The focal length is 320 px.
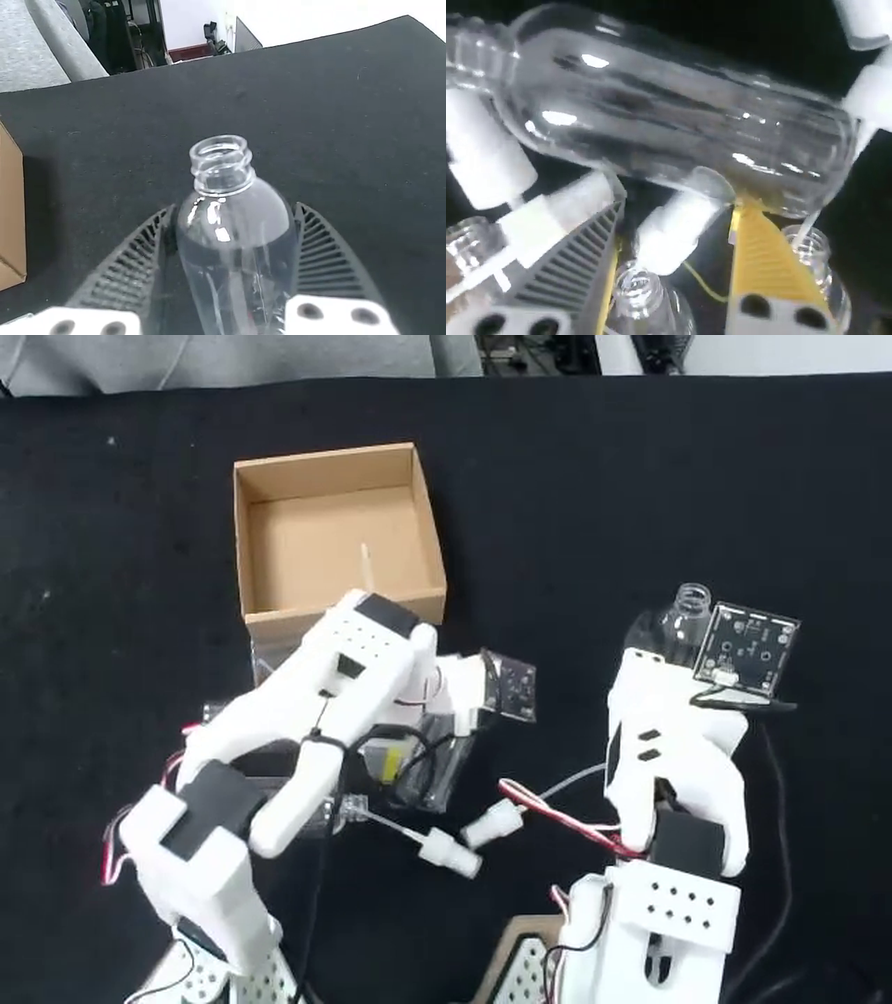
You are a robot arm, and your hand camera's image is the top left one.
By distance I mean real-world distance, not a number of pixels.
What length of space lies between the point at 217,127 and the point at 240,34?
36.68 inches

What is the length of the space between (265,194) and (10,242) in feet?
0.699

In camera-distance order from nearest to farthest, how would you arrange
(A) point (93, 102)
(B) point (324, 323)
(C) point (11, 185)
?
(B) point (324, 323) < (C) point (11, 185) < (A) point (93, 102)

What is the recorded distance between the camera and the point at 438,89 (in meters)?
0.356

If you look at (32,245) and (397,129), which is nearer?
(32,245)

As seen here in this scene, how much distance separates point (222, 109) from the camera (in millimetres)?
358

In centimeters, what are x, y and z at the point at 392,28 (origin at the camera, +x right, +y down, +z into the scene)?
(24.4, -19.1, 44.8)

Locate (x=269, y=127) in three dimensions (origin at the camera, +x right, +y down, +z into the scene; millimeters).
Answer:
(53, -37, 334)

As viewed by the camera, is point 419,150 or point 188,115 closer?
point 419,150

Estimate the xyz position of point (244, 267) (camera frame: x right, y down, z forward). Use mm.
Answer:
(9, 35, 108)

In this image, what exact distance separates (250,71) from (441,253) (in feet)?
0.914

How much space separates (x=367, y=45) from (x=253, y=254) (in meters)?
0.413

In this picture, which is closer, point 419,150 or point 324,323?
point 324,323

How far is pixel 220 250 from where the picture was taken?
0.354ft

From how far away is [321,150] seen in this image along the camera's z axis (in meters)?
0.308

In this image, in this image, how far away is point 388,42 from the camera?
0.424m

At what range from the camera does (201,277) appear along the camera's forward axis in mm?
114

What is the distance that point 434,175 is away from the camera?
0.281 meters

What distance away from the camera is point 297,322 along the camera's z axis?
0.072m

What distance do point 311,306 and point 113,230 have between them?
0.724 feet

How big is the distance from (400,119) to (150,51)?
4.735ft

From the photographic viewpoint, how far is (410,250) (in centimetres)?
23.9

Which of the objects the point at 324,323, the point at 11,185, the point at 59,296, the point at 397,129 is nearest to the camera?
the point at 324,323
